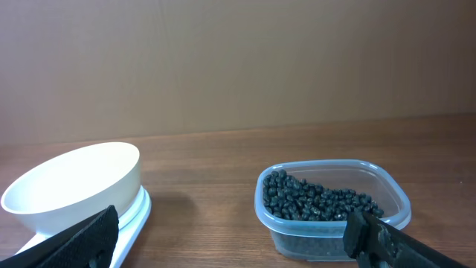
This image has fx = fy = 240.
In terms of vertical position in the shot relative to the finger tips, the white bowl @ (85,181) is further up.
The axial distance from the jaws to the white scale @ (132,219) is 186 millimetres.
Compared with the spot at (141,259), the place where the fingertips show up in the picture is higher.
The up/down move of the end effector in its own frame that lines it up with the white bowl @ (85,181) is 168 millimetres down.
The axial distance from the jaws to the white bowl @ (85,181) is 257 millimetres.
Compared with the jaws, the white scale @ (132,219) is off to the left.
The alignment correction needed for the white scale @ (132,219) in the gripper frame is 147 millimetres to the left and 181 millimetres down.
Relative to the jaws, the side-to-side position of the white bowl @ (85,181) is 253 millimetres to the left.
